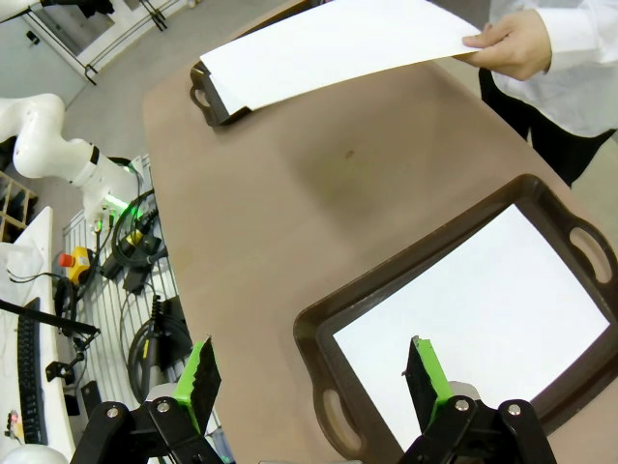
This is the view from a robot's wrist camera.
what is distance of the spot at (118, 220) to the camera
Depth: 82.8 cm.
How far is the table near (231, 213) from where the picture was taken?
It's 58.0 cm away.
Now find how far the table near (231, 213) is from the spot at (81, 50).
Close to 436.0 cm.
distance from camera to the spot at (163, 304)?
Its depth is about 72.2 cm.
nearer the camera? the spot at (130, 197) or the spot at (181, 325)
Closer: the spot at (181, 325)
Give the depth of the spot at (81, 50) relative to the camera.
Its depth is about 322.3 cm.
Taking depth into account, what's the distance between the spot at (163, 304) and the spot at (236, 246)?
I get 30.5 cm.
